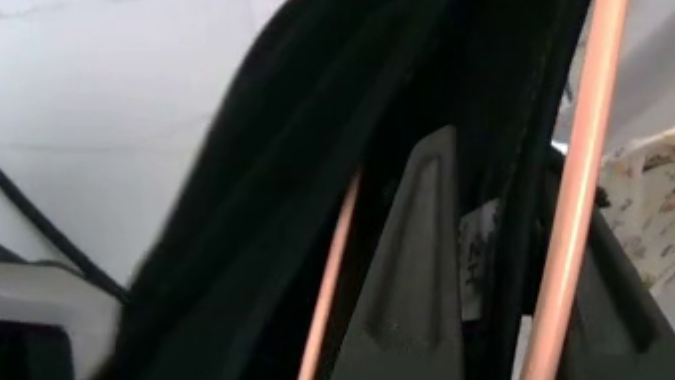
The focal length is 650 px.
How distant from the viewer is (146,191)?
1248 millimetres

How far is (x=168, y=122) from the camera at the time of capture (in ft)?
4.344

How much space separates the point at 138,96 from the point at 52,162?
0.687 ft

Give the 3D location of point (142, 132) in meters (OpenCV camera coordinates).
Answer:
(-0.368, -0.112, 1.296)

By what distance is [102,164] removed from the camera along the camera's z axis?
1238 mm

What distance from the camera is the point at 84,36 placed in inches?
52.50

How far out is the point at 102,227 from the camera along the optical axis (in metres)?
1.189

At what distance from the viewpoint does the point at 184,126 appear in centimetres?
133.3

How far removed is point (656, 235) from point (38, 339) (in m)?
0.745

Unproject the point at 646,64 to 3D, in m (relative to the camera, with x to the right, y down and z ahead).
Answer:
(0.762, -0.311, 1.498)

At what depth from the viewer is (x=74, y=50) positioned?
4.310 ft

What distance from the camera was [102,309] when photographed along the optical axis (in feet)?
2.998

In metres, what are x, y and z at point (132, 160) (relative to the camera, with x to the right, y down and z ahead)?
(-0.377, -0.057, 1.265)

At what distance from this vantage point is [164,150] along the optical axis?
4.248 ft

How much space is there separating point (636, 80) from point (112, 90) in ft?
3.955
